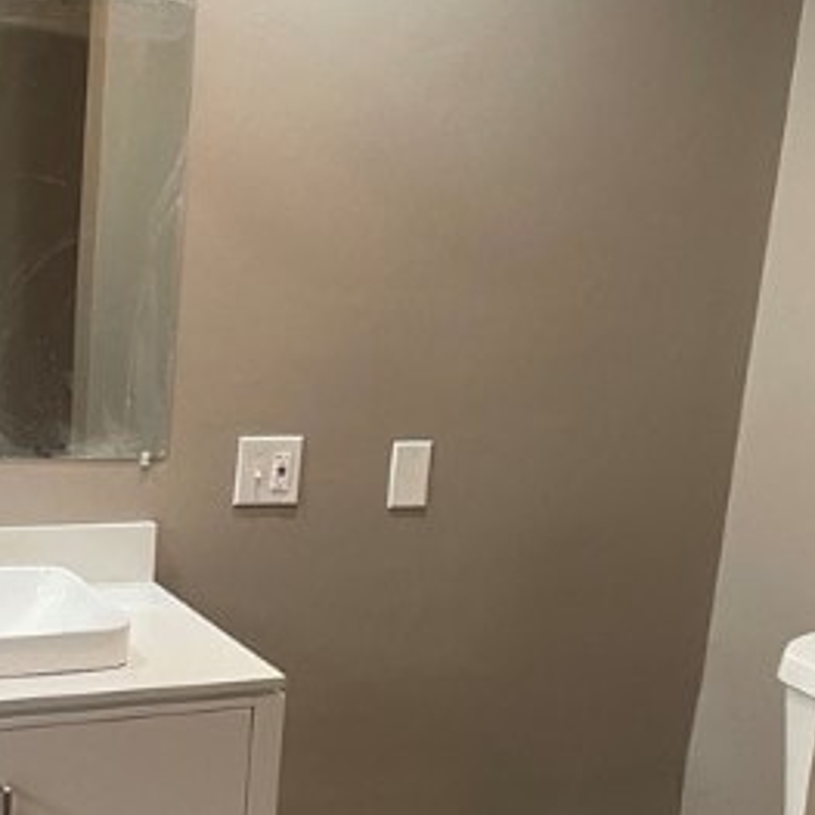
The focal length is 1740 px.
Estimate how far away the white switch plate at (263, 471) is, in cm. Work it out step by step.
Endpoints: (267, 435), (267, 509)
Real size ≈ 12.6 cm
Apparent size = 509 - 435 = 74 px
Distance = focal length * real size / apparent size = 1740 * 12.6 / 74 = 296.3 cm
